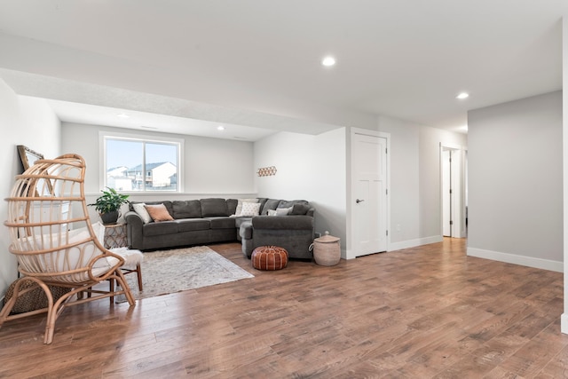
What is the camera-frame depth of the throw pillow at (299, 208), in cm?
432.4
